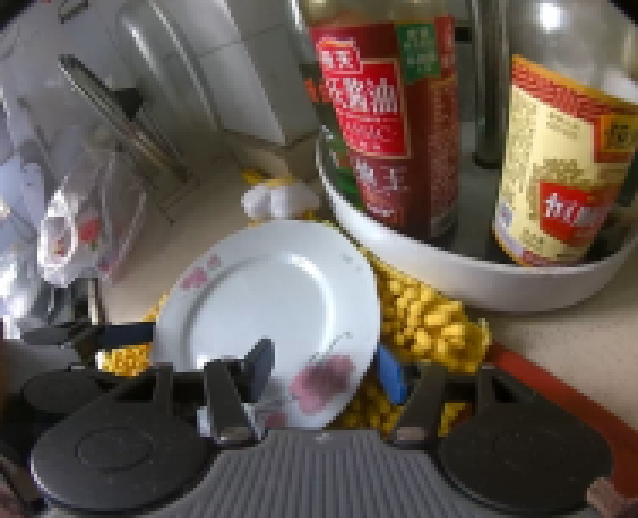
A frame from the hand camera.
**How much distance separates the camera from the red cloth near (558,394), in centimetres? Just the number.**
12.2

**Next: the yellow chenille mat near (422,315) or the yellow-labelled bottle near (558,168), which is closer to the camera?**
yellow-labelled bottle

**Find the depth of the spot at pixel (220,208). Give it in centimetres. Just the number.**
31.7

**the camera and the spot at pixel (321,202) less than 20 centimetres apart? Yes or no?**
no

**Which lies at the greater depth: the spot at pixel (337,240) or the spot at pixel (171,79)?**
spot at pixel (171,79)

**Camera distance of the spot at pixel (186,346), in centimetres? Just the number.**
19.5

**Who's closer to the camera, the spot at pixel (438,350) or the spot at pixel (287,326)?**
spot at pixel (438,350)

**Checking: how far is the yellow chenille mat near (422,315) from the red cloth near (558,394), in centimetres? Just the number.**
10.1

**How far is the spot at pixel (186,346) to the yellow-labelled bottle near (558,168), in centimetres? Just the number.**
23.8

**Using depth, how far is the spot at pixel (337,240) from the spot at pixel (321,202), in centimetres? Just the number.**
7.0

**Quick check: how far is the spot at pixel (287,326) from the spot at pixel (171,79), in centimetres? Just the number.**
28.6

